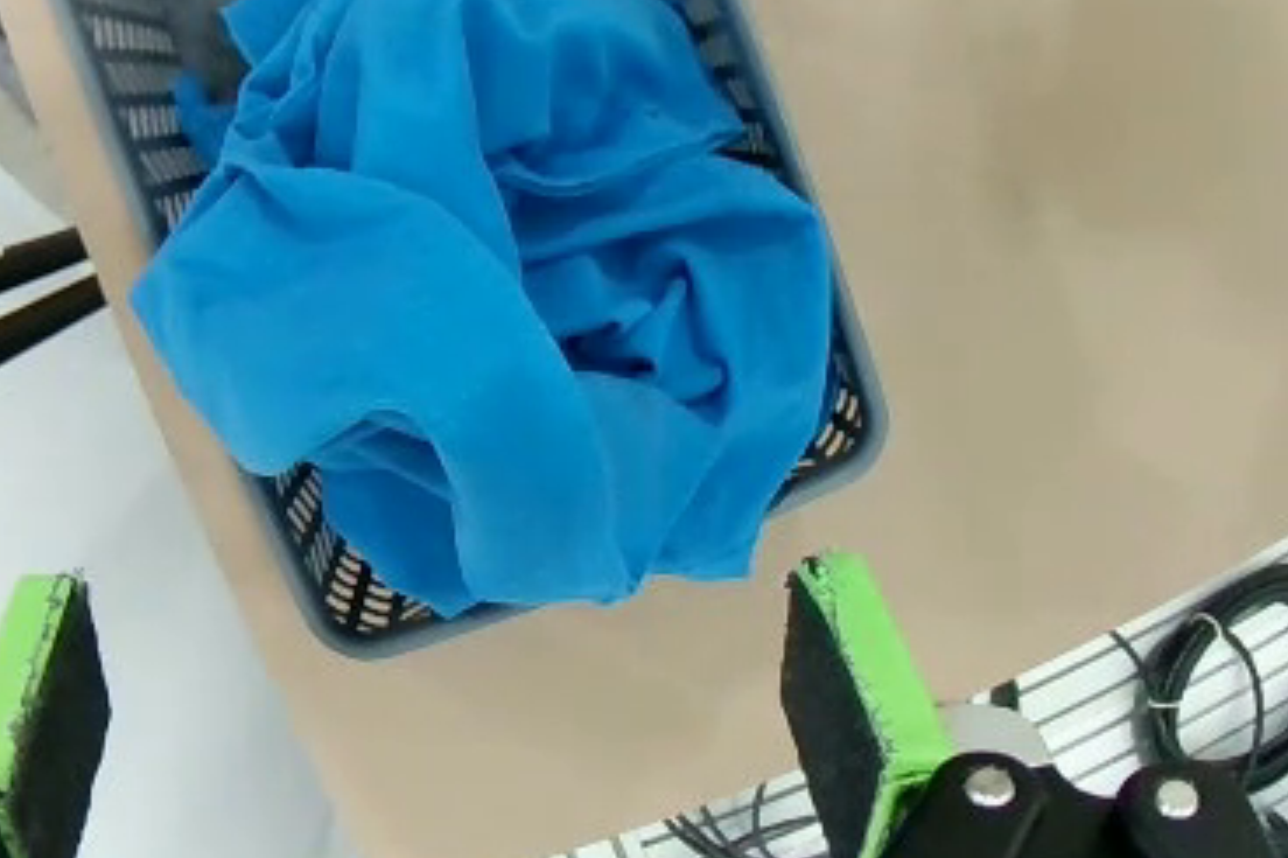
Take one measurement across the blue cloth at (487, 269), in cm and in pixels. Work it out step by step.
True span ≈ 22.3 cm
Edges: (227, 122), (803, 448)
Apparent span = sqrt((803 - 227)^2 + (448 - 122)^2) = 662 px
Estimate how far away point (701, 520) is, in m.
0.413
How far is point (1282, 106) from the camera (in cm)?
55.7
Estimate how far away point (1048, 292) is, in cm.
56.3
